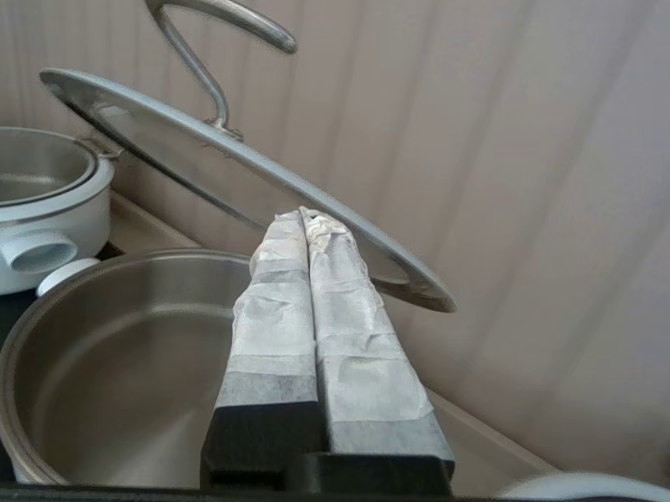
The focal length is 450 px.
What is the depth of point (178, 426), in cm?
43.1
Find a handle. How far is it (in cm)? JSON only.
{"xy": [36, 252], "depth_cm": 54.9}
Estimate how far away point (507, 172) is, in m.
0.391
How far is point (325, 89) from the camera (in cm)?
47.9
